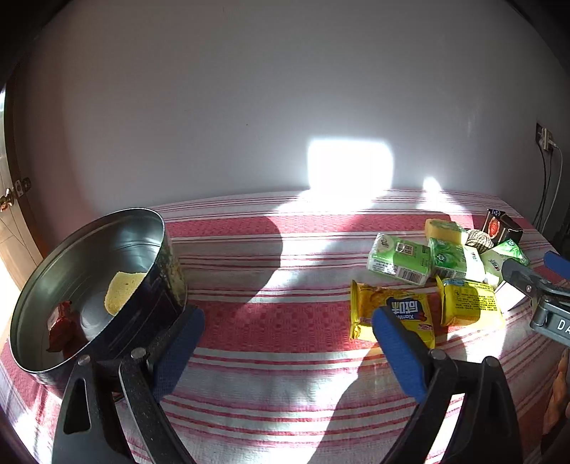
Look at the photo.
Given the spot at (149, 187) and the spot at (319, 327), return the one farther from the camera.
Answer: The spot at (149, 187)
Could you estimate how far the spot at (324, 410) is from the camera (centimeters)?
Answer: Approximately 11.8 cm
Which lies at a shorter distance from the camera: the spot at (240, 262) or the spot at (439, 386)?
Answer: The spot at (439, 386)
From the spot at (149, 187), how far is the spot at (240, 262) (centimeters)?
Answer: Approximately 34.8 cm
Compute the norm of the vector from the spot at (169, 352) to the spot at (324, 410). (Unit: centimeters)
Answer: Approximately 11.1 cm
What's the camera depth reading for the spot at (169, 352) (centimeters)?
Answer: Approximately 7.0 cm
Along the viewing direction, how far away is the spot at (205, 156) (centimeters)?
Answer: Approximately 39.0 cm
How far off is the spot at (205, 156) from the spot at (319, 327) (centimeters)?
Answer: Approximately 37.9 cm
